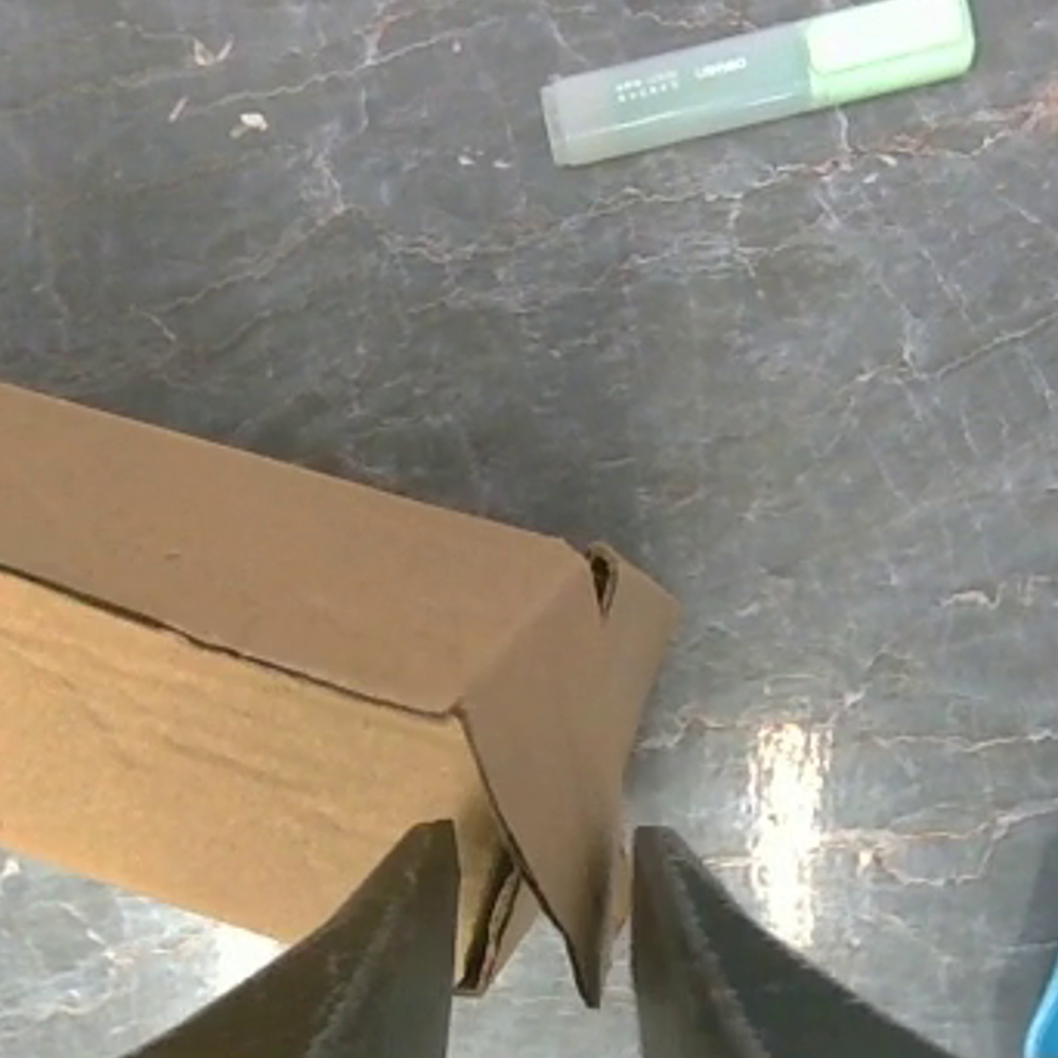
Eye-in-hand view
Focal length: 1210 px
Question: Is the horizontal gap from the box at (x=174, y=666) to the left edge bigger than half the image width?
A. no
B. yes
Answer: A. no

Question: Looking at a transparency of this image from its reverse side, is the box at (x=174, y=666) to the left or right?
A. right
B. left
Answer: A. right

